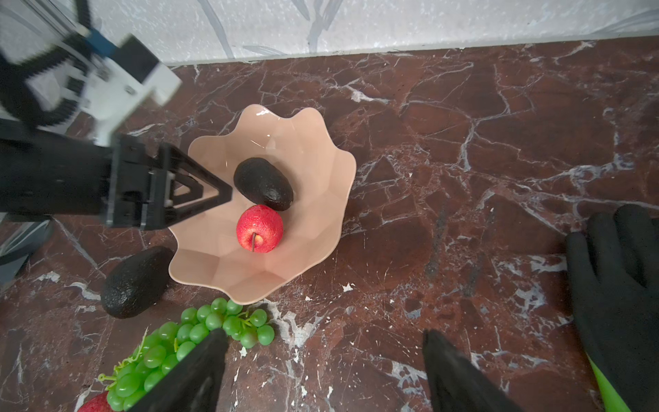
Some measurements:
Sliding the fruit bowl at [211, 262] over to the avocado at [262, 183] would move it in the image in this vertical direction: up.
In order to be centred horizontally, the fruit bowl at [211, 262] would have to be shifted to the right.
